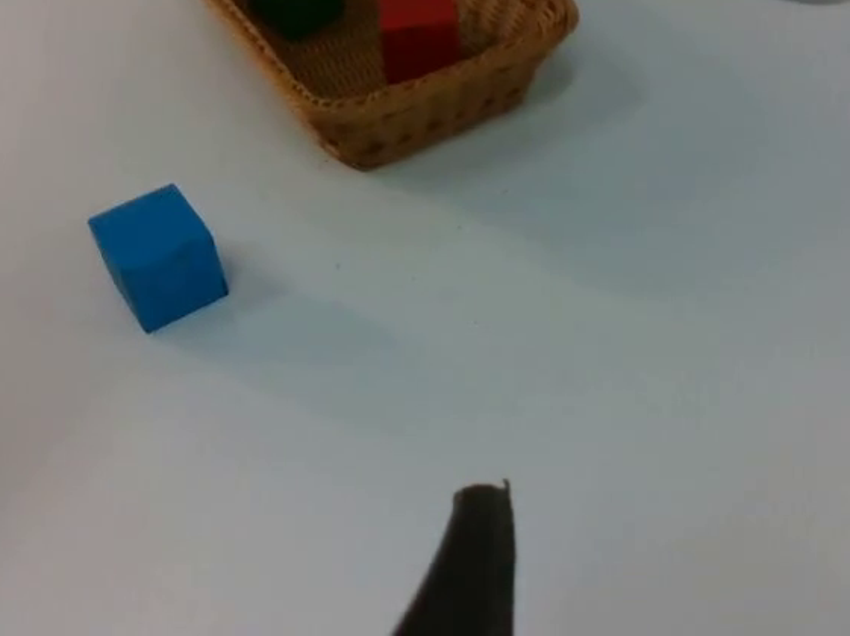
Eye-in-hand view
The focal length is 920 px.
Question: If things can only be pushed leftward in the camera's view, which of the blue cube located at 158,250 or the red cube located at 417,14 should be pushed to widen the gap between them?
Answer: The blue cube.

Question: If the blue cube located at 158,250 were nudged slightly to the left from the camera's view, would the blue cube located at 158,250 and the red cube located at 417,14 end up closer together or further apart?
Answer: Further apart.

